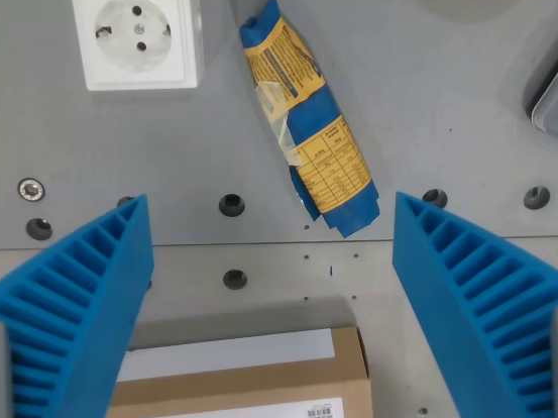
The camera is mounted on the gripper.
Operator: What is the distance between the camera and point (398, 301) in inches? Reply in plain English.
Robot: I'd estimate 18.1in.
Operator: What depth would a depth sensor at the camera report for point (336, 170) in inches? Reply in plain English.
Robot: I'd estimate 15.1in.
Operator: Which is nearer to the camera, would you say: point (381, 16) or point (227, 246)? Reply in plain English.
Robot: Point (381, 16) is closer.
